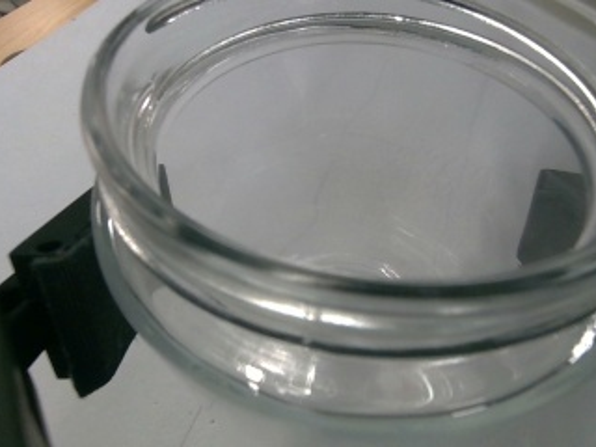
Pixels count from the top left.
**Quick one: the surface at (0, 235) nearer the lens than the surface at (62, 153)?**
yes

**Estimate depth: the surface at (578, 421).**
The distance between the lens and the surface at (578, 421) is 0.188 meters.

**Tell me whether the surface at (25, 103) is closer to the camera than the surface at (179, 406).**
no

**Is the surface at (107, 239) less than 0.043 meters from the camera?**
no

